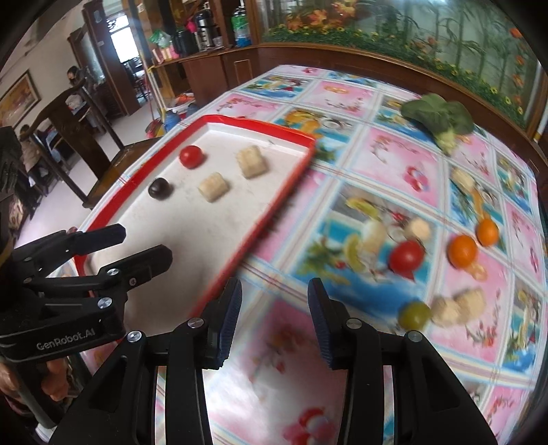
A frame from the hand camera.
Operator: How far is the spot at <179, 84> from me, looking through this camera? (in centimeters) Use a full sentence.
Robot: From the lens, the spot at <179, 84> is about 154.2 centimeters away.
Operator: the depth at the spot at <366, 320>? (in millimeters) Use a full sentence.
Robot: The z-distance from the camera to the spot at <366, 320> is 147 millimeters.
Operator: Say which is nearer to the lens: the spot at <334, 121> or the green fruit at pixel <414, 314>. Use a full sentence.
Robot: Between the spot at <334, 121> and the green fruit at pixel <414, 314>, the lens is nearest to the green fruit at pixel <414, 314>.
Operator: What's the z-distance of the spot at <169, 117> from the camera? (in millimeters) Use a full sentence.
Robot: The distance from the camera to the spot at <169, 117> is 1336 millimeters.
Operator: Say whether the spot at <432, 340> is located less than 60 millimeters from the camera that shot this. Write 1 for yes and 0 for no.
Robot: 0
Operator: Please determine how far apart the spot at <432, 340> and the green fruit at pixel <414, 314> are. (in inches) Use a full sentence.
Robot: As the crow flies, the spot at <432, 340> to the green fruit at pixel <414, 314> is 1.8 inches.
